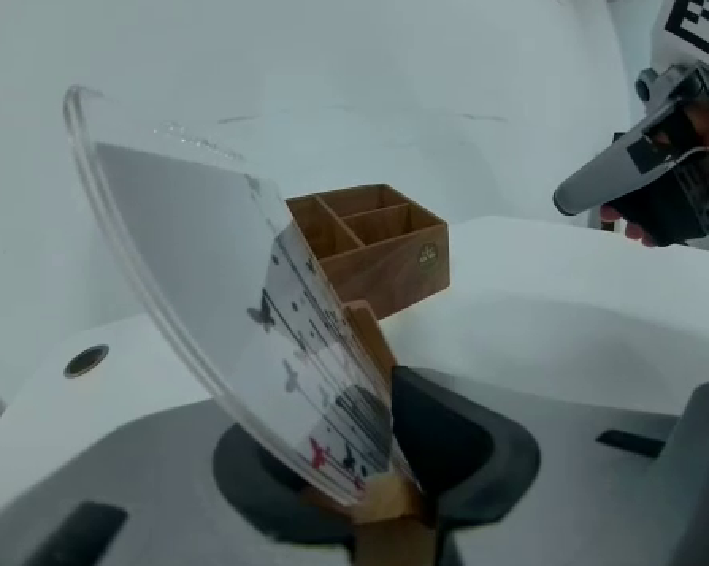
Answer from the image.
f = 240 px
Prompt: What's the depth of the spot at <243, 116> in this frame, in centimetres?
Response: Roughly 43.0 centimetres from the viewpoint.

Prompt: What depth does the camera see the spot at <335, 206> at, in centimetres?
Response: Looks like 28.1 centimetres.

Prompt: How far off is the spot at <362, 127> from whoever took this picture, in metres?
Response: Around 0.540 metres.

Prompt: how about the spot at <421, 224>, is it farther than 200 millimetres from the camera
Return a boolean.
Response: true

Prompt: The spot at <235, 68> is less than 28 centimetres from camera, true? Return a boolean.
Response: false

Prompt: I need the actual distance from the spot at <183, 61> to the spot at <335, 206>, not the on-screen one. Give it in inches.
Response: Around 20.7 inches, point to point.

